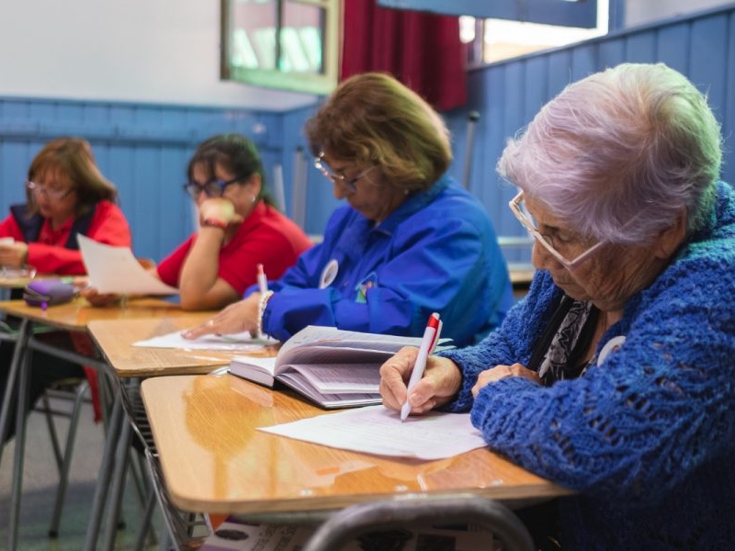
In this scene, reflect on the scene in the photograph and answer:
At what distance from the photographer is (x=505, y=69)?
4.01 metres

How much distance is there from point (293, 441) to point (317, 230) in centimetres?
479

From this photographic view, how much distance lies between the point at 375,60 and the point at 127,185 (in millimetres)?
1777

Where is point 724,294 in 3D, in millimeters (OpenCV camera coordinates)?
(363, 19, 912)

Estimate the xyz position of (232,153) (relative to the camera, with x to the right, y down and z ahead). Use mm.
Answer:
(-405, -366, 2679)

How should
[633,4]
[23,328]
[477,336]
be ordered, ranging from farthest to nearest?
[633,4] → [23,328] → [477,336]

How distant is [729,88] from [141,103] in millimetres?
3580

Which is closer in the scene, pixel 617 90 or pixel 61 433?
pixel 617 90

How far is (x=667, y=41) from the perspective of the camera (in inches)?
124

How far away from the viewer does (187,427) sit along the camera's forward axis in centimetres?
109

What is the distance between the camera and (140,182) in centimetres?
541

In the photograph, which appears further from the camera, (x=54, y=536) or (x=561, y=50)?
(x=561, y=50)

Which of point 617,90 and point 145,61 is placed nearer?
point 617,90

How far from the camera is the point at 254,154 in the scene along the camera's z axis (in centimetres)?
273

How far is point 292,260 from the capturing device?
2.73 meters

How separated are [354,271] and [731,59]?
5.25 ft

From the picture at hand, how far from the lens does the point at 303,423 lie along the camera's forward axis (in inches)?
43.6

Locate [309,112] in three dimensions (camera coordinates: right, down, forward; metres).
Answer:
(-0.35, -0.99, 5.40)

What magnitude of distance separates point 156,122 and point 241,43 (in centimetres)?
100

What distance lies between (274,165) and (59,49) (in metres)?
1.50

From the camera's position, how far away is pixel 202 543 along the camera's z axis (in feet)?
3.81

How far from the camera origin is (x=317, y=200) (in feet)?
19.0

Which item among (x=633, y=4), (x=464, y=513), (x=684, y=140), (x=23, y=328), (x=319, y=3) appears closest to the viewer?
(x=464, y=513)
